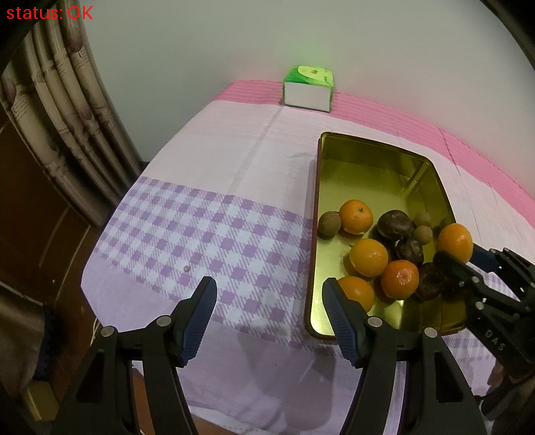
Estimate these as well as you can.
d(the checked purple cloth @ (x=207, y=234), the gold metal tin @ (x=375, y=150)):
240 millimetres
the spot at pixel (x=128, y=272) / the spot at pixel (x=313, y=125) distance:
361 millimetres
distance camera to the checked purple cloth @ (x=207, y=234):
219 millimetres
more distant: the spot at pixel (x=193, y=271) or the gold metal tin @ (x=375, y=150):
the gold metal tin @ (x=375, y=150)
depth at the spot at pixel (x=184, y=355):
62 millimetres
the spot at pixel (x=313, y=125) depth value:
325 millimetres
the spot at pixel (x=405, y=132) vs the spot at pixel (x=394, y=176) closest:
the spot at pixel (x=394, y=176)
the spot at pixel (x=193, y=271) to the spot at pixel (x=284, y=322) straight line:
104 millimetres
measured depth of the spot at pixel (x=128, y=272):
197 millimetres
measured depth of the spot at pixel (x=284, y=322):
172 millimetres
